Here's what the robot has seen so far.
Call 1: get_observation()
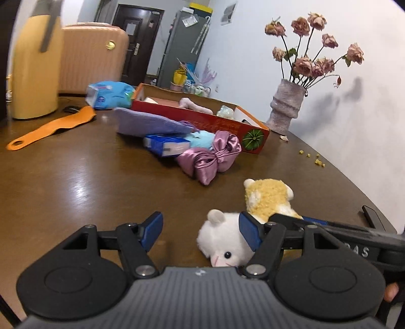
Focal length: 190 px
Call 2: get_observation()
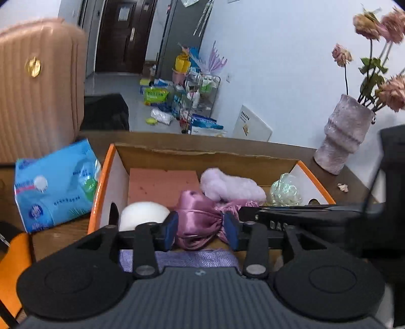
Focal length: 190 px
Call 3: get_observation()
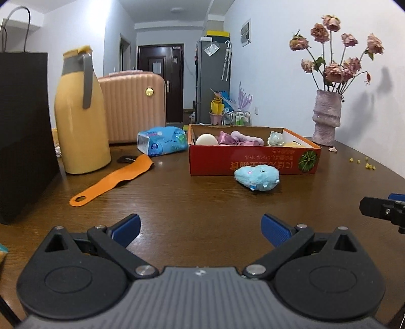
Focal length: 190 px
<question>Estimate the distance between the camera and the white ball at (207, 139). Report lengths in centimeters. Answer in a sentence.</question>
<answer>In camera coordinates, the white ball at (207, 139) has a depth of 49.6 cm.</answer>
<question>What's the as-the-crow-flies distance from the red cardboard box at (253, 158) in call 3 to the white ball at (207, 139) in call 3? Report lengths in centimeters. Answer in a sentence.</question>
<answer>The distance of the red cardboard box at (253, 158) in call 3 from the white ball at (207, 139) in call 3 is about 14.5 cm.</answer>
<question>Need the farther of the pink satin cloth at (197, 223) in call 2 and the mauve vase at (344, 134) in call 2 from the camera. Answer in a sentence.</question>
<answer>Of the pink satin cloth at (197, 223) in call 2 and the mauve vase at (344, 134) in call 2, the camera is farther from the mauve vase.</answer>
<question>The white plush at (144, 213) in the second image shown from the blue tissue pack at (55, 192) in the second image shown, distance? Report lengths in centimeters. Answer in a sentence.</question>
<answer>Measured in 3D, the distance from the white plush at (144, 213) in the second image shown to the blue tissue pack at (55, 192) in the second image shown is 11.9 cm.</answer>
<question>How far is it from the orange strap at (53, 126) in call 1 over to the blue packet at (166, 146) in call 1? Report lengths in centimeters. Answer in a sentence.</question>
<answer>The distance from the orange strap at (53, 126) in call 1 to the blue packet at (166, 146) in call 1 is 26.1 cm.</answer>
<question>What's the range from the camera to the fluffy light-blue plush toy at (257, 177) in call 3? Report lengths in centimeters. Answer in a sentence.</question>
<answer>The depth of the fluffy light-blue plush toy at (257, 177) in call 3 is 34.0 cm.</answer>
